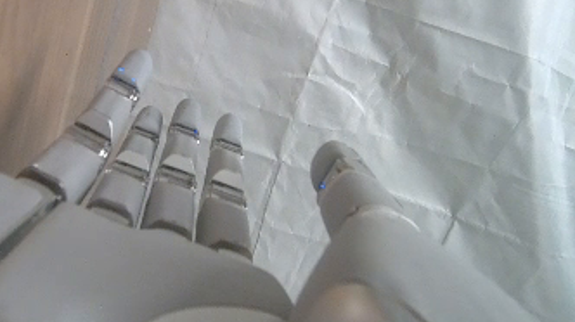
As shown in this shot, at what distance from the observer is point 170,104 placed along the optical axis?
0.54 meters

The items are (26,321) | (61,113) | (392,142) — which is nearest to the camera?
(26,321)

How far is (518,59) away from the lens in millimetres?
595

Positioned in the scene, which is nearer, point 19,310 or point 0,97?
point 19,310

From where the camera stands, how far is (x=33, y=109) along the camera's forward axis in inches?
6.78

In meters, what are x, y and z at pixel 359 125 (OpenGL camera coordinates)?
(0.095, 0.049, -0.590)

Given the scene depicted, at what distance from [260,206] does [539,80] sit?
1.337ft

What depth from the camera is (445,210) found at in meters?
0.66

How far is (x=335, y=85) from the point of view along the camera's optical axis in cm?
57.1

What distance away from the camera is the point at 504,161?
2.132ft

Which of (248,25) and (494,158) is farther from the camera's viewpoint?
(494,158)

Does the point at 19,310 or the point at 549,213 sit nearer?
the point at 19,310

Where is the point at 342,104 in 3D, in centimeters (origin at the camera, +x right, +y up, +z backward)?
(7.0, 7.5, -57.8)

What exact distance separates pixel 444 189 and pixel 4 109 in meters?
0.62

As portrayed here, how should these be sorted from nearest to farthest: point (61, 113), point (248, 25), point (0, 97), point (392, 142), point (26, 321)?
point (26, 321)
point (0, 97)
point (61, 113)
point (248, 25)
point (392, 142)

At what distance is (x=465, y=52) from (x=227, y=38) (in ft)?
1.04

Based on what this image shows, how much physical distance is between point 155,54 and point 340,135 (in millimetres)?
289

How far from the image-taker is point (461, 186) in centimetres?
65.3

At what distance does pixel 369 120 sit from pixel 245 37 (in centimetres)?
21.0

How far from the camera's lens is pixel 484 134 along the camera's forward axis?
2.062 ft

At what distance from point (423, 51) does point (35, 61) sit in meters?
0.52

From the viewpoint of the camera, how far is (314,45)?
554mm

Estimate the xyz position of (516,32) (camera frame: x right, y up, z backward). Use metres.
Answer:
(0.286, 0.158, -0.580)
